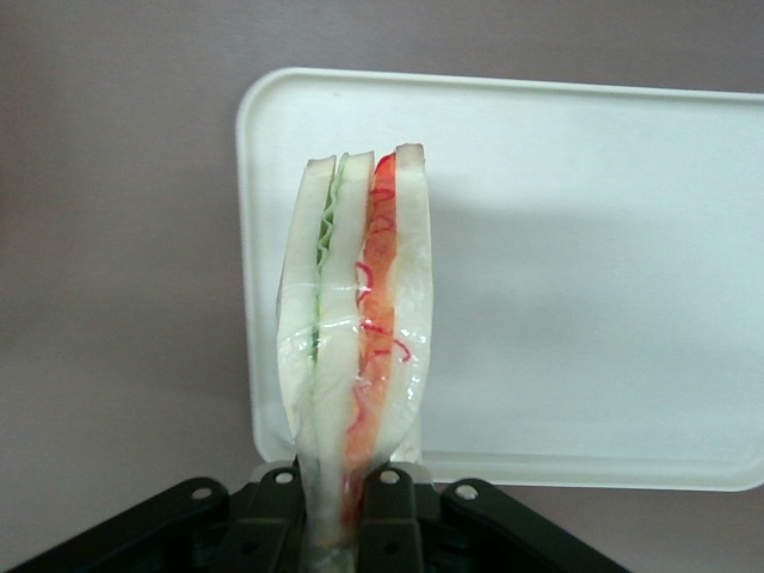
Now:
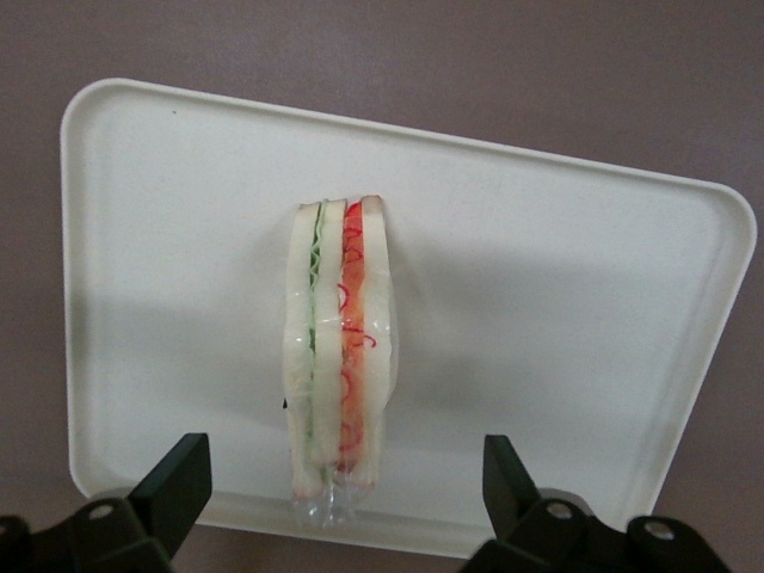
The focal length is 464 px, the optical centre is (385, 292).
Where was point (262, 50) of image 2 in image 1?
[419, 24]
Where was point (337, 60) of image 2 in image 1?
[491, 24]
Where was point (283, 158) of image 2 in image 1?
[443, 126]
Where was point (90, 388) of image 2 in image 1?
[271, 362]
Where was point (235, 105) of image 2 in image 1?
[397, 80]
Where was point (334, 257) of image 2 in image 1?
moved
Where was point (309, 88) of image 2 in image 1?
[466, 55]
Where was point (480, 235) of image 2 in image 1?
[630, 178]
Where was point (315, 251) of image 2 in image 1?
moved
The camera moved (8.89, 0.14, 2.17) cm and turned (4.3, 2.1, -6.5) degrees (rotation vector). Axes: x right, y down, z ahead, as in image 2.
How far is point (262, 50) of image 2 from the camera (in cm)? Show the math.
Match in image 1: (419, 24)
Lens distortion: small
With the camera's turn undone = (419, 24) rotated by (-4.3, -2.1, 6.5) degrees = (428, 74)
Parallax in x = 428 - 262 = 166 px
Pixels from centre = 428 - 385 = 43 px
Depth = (focal length * move right - pixels from centre * move ahead) / parallax = (464 * 8.89 - 43 * 2.17) / 166 = (4124.96 - 93.31) / 166 = 4031.65 / 166 = 24.3 cm
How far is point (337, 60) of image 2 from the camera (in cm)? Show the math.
Match in image 1: (491, 24)
Lens distortion: small
With the camera's turn undone = (491, 24) rotated by (-4.3, -2.1, 6.5) degrees = (496, 82)
Parallax in x = 496 - 337 = 159 px
Pixels from centre = 496 - 385 = 111 px
Depth = (focal length * move right - pixels from centre * move ahead) / parallax = (464 * 8.89 - 111 * 2.17) / 159 = (4124.96 - 240.87) / 159 = 3884.09 / 159 = 24.4 cm
